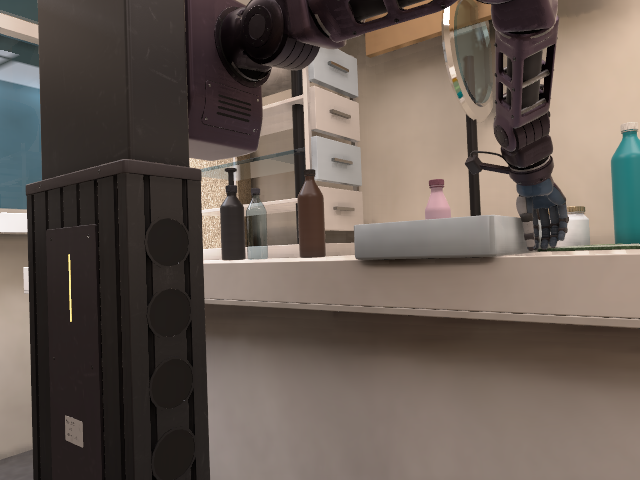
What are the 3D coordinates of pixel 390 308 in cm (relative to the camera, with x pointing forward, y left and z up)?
(80.5, -11.7, -11.3)

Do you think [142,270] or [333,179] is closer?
[142,270]

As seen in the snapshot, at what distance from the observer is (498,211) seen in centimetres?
143.5

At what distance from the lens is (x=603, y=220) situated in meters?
1.270

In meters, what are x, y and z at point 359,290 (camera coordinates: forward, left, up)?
(0.842, -0.068, -0.087)

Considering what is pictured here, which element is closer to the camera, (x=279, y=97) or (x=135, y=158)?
(x=135, y=158)

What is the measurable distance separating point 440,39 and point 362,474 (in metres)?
1.279

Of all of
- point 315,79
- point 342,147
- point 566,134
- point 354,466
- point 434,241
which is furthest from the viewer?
point 342,147

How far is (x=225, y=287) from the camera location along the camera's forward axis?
1053 mm

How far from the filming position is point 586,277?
628 millimetres

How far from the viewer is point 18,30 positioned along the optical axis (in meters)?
2.040

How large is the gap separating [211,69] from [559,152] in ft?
3.380

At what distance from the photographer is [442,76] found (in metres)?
1.539

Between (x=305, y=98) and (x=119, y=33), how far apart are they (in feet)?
3.030

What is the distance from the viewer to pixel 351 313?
97.3 centimetres

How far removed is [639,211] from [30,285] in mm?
1179

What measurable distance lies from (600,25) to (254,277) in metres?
1.111

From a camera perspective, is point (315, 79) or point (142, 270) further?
point (315, 79)

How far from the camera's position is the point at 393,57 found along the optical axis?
5.398ft

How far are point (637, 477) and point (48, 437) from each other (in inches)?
32.07

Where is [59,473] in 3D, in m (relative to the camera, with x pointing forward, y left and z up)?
(0.635, 0.340, -0.305)

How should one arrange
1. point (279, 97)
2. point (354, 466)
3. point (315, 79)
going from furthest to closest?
point (279, 97)
point (315, 79)
point (354, 466)

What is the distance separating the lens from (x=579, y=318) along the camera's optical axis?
63.4 cm
